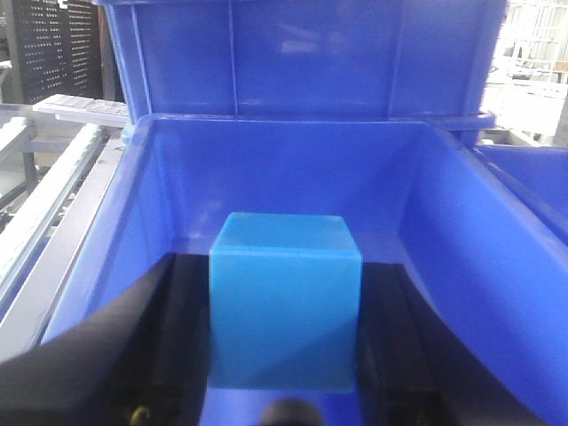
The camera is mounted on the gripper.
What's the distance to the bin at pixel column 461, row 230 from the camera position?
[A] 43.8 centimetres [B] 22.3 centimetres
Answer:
A
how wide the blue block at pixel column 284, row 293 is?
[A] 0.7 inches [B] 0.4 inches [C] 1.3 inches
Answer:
C
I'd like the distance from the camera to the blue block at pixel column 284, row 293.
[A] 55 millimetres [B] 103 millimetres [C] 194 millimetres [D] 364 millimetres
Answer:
B
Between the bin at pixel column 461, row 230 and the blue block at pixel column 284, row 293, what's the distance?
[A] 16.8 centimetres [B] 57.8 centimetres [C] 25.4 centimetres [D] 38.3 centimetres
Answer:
D
